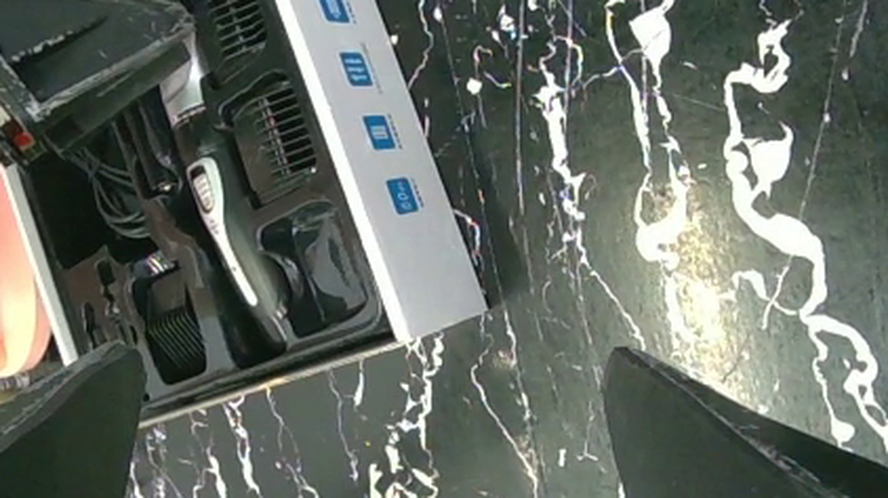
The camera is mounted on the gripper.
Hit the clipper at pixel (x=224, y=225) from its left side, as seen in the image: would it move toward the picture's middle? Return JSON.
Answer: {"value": "yes"}
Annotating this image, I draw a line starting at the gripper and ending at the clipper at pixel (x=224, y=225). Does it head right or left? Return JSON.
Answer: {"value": "left"}
